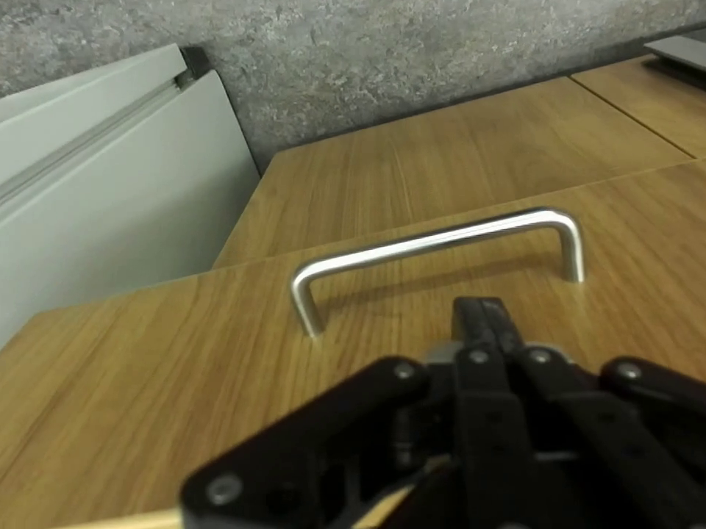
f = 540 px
- distance from camera to pixel (521, 343)? (in meters)
- From the lens, pixel (521, 343) is about 0.135m away.
- Depth check: which is nearer the camera, pixel (126, 254) or pixel (391, 31)?
- Between pixel (126, 254) and pixel (391, 31), the one that comes first in depth is pixel (126, 254).
- Need depth of pixel (80, 145) from the camera. (in meters)
- Pixel (80, 145) appears at a camera distance of 0.527m.
